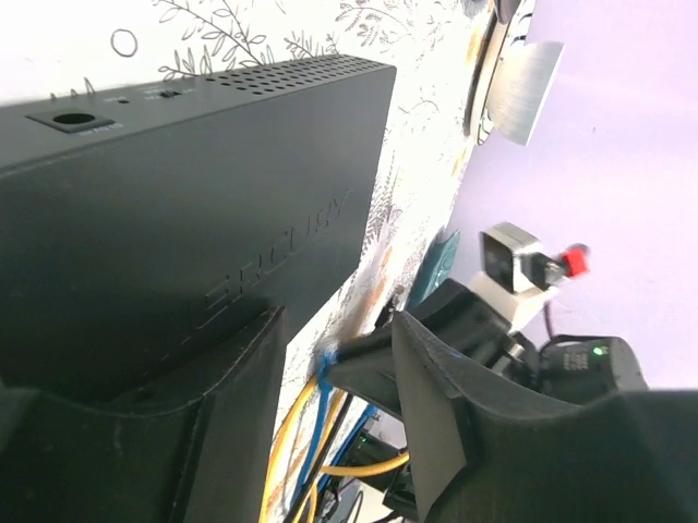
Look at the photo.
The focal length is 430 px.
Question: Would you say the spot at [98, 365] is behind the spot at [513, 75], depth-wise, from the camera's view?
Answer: no

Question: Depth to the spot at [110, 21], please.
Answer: 87 mm

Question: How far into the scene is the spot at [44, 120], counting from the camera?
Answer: 72 mm

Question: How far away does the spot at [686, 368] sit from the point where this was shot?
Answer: 643 mm

